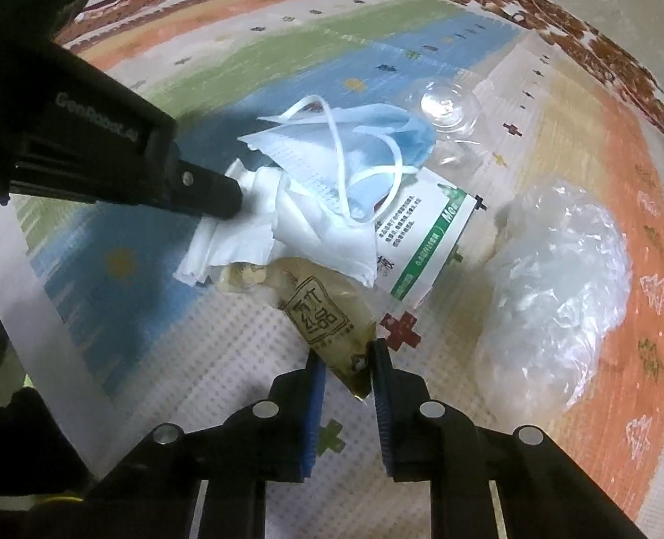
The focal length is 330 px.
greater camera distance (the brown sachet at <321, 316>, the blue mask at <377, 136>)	the blue mask
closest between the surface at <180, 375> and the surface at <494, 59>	the surface at <180, 375>
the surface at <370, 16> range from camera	38.3 cm
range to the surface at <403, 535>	10.1 cm
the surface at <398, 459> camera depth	6.3 cm
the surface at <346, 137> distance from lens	13.0 cm
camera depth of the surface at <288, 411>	7.7 cm
